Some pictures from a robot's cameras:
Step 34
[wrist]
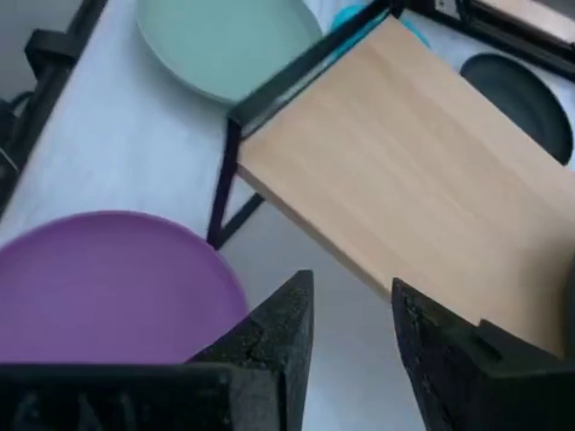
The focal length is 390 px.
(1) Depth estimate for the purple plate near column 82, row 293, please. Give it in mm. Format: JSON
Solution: {"estimate_mm": 289}
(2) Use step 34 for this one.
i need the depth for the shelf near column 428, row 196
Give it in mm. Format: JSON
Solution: {"estimate_mm": 237}
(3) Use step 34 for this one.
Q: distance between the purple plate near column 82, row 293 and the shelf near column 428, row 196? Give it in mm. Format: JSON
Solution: {"estimate_mm": 251}
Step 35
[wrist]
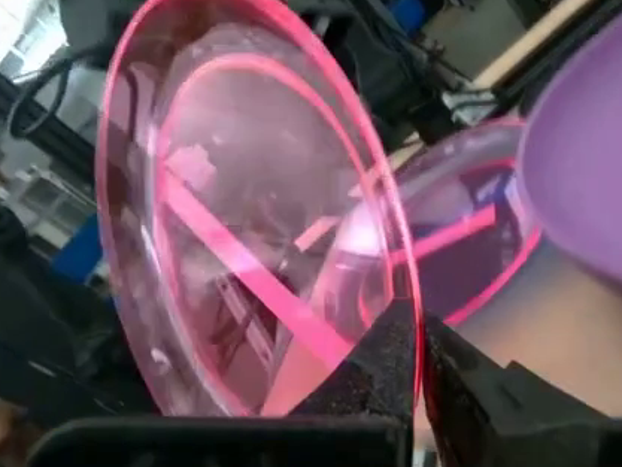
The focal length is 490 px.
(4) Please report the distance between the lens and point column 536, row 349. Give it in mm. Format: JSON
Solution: {"estimate_mm": 169}
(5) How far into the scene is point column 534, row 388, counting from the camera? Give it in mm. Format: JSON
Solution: {"estimate_mm": 63}
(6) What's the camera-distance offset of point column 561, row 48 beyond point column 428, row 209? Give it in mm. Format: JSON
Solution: {"estimate_mm": 292}
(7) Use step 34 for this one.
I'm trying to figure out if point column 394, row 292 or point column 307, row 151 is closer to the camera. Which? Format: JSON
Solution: {"estimate": "point column 394, row 292"}
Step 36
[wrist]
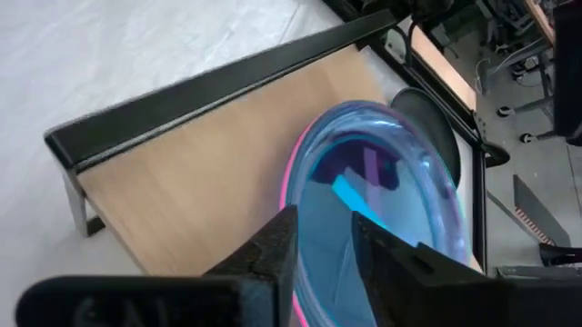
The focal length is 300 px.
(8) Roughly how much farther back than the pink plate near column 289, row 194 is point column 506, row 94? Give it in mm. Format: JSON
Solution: {"estimate_mm": 3132}
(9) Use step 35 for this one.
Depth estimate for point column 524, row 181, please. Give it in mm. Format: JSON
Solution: {"estimate_mm": 169}
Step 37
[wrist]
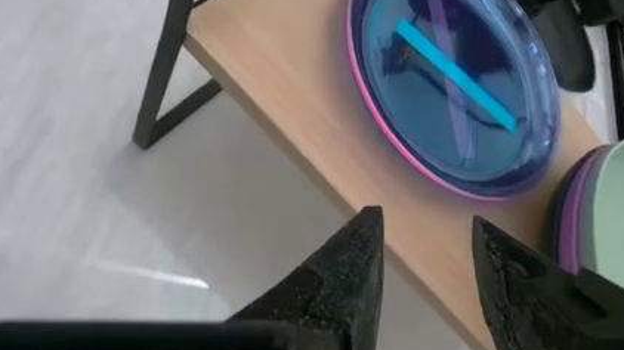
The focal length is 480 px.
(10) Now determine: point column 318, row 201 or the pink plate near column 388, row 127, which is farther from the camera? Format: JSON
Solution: {"estimate": "point column 318, row 201"}
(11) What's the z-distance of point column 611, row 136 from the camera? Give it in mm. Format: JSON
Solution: {"estimate_mm": 583}
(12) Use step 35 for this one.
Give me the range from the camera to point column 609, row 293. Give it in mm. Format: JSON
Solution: {"estimate_mm": 159}
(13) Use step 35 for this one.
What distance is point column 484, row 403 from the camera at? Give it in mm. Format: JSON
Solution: {"estimate_mm": 60}
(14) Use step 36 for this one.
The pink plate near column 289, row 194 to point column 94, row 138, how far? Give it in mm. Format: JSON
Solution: {"estimate_mm": 80}
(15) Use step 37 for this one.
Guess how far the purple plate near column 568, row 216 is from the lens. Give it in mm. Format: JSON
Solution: {"estimate_mm": 232}
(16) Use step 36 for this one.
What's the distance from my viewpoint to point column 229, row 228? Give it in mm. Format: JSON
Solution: {"estimate_mm": 125}
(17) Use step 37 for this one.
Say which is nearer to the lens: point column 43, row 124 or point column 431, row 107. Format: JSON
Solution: {"estimate": "point column 431, row 107"}
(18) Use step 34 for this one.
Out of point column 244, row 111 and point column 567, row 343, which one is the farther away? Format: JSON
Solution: {"estimate": "point column 567, row 343"}
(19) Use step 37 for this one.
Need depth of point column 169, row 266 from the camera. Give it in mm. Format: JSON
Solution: {"estimate_mm": 319}
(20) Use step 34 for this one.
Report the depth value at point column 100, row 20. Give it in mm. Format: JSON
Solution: {"estimate_mm": 382}
